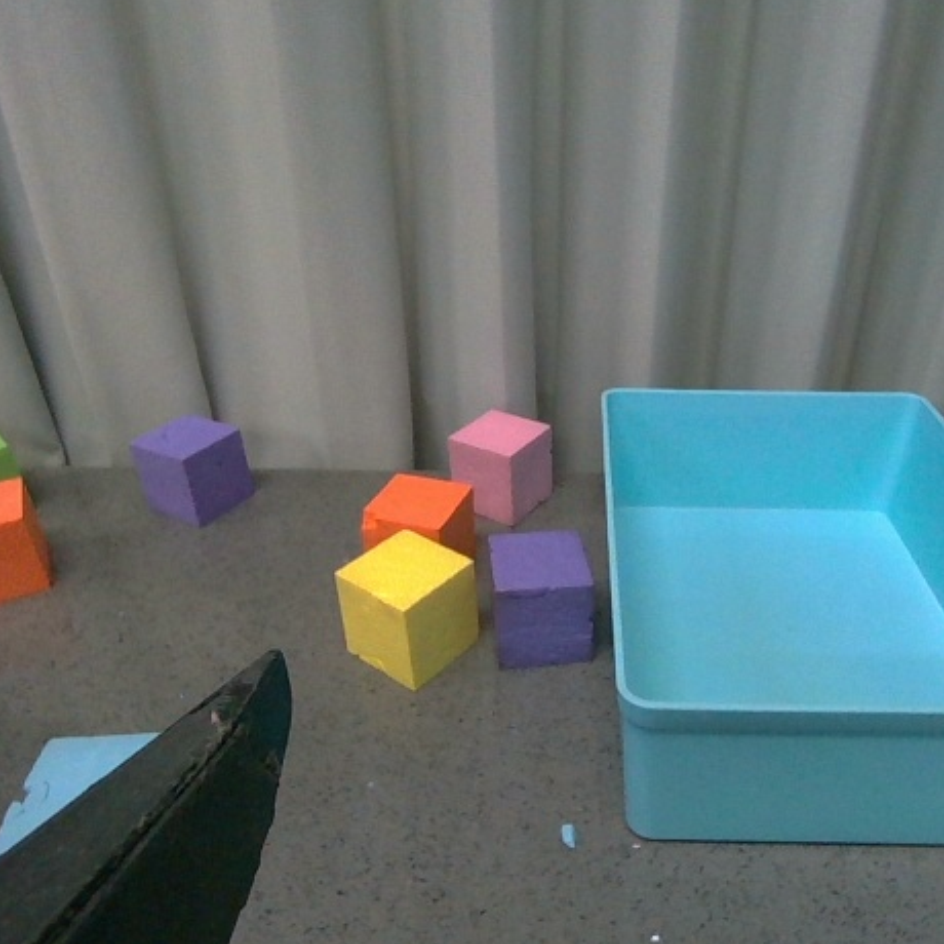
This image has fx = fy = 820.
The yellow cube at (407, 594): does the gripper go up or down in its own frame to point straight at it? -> Down.
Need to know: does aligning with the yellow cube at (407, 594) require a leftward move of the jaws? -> Yes.
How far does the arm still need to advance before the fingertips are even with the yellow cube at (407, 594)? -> 29.8 centimeters forward.
